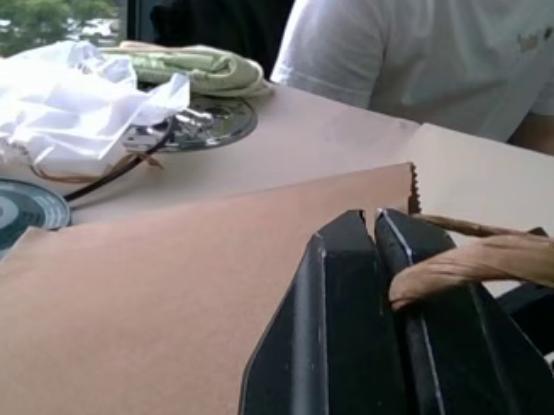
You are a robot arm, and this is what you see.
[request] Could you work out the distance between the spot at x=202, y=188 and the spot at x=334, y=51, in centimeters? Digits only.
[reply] 41.1
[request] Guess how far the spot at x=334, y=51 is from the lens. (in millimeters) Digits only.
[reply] 861
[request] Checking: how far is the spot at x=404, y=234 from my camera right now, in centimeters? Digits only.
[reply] 7.8
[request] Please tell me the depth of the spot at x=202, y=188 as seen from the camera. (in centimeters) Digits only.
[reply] 51.9
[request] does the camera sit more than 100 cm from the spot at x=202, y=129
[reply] No.
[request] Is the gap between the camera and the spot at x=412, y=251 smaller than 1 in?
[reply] No.
